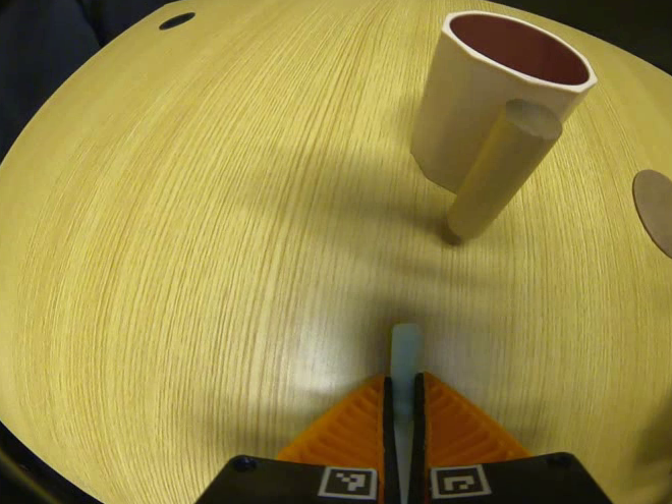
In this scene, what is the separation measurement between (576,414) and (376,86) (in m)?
0.299

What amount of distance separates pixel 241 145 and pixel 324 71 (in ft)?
0.346

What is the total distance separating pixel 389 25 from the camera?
10.42 inches

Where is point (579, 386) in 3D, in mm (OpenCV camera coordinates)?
(135, 92, 131)

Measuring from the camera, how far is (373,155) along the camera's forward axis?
197mm

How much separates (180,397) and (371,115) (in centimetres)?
24.0

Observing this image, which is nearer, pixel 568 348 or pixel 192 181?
pixel 568 348

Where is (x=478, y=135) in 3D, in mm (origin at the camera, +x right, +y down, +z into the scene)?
(65, -64, 133)

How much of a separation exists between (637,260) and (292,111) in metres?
0.283

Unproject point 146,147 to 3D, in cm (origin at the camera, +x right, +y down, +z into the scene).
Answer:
(-16.2, -9.3, 21.9)

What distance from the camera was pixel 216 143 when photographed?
212 mm

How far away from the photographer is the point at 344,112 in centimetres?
21.4

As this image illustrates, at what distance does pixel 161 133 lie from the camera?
8.78 inches

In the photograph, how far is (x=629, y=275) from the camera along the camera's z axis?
14.9 cm

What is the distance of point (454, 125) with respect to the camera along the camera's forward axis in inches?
5.44

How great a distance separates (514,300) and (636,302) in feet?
0.331

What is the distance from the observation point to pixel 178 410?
0.492ft

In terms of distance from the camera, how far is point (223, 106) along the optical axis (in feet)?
0.746

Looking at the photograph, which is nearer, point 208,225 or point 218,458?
point 218,458

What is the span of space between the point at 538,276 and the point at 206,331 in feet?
0.631
